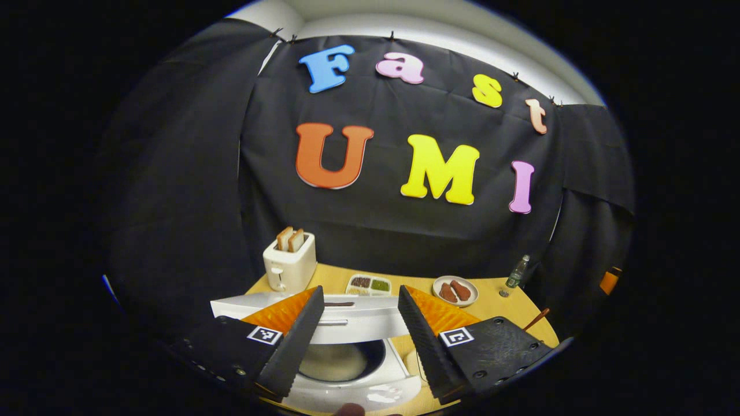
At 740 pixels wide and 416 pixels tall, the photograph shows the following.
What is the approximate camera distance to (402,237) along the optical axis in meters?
0.77

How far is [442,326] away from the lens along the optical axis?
0.06 meters

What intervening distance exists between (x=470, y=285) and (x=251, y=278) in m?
1.01

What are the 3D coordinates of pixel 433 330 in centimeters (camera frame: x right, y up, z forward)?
(2.9, -6.1, 6.3)

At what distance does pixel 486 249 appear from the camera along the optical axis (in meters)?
0.76

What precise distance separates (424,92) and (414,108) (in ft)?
0.39

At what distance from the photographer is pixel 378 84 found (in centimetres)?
62.7

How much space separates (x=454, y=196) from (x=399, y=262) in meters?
0.41

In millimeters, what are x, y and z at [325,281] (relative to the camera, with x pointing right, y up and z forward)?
(-151, -271, 581)

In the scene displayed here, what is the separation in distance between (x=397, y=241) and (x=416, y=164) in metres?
0.38

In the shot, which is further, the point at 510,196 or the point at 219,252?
the point at 510,196

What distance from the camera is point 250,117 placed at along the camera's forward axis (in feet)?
1.96

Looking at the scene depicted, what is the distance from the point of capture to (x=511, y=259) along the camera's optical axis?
2.479ft

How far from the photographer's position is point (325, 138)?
68.0 cm

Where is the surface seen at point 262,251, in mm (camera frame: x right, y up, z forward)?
(-522, -222, 775)

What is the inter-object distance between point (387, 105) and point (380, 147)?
222mm

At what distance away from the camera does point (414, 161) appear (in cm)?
71.1

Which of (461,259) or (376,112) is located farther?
(461,259)

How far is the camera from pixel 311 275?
0.58 m

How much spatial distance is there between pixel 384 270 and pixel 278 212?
555mm
